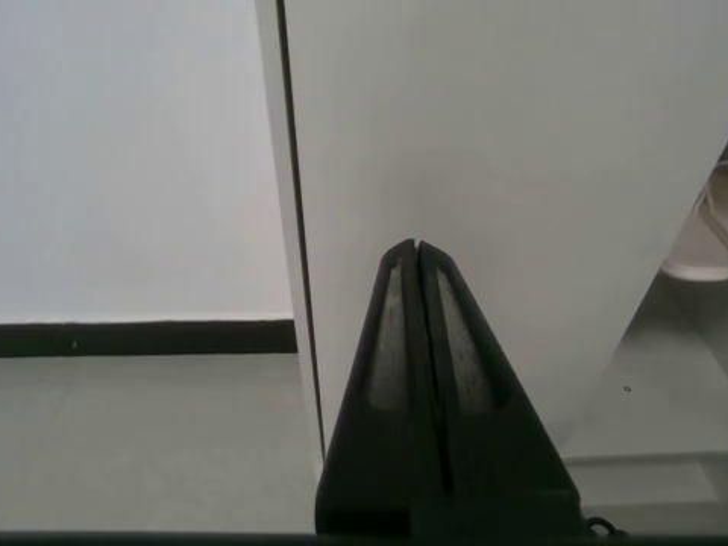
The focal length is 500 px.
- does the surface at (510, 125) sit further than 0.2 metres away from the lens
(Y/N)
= Y.
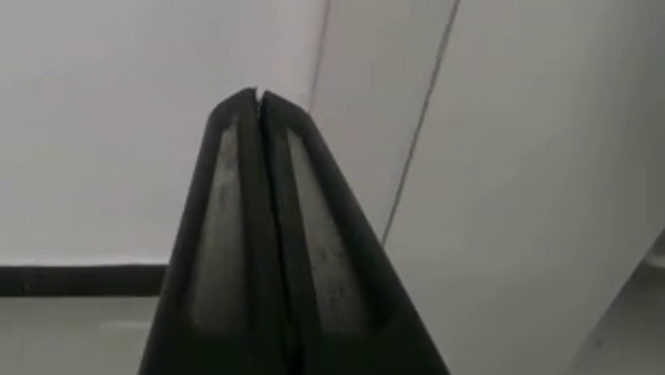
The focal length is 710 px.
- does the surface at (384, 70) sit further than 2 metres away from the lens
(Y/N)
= N.
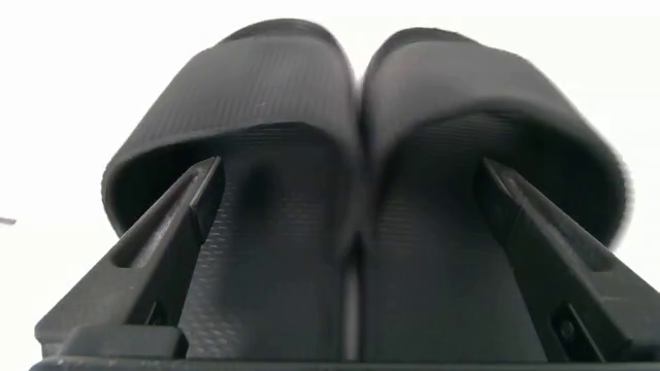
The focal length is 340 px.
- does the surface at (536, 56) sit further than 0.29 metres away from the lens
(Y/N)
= N.
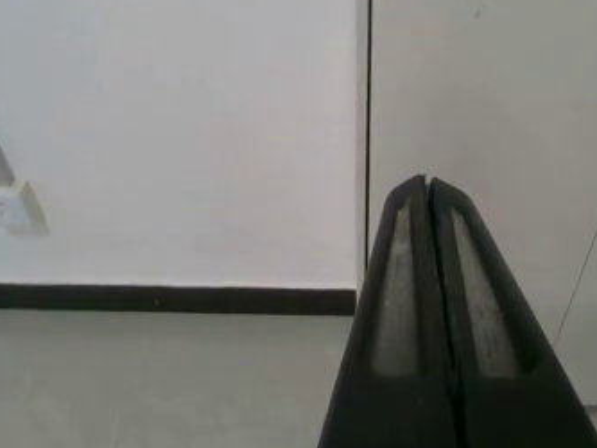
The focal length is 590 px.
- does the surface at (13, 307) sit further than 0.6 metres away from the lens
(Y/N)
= Y.
